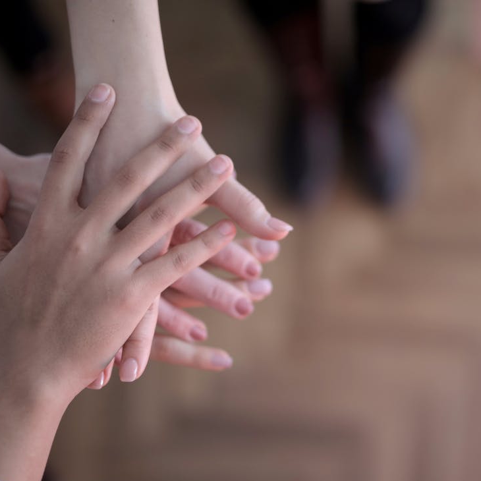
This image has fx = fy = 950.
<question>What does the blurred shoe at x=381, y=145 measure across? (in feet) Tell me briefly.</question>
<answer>Around 0.4 feet across.</answer>
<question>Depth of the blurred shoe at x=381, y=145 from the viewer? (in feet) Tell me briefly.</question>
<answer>Its depth is about 5.4 feet.</answer>
